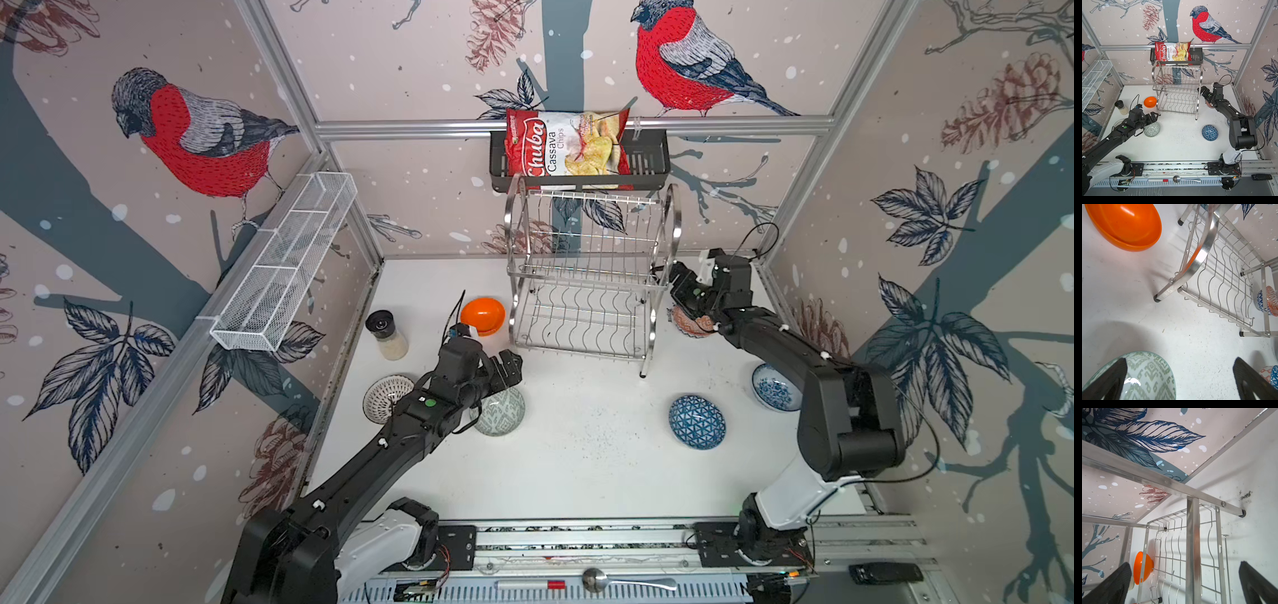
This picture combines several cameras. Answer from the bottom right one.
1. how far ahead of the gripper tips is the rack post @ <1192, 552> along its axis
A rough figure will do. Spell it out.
thirty-five millimetres
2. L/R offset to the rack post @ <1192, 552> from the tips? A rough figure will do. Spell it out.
right: eleven millimetres
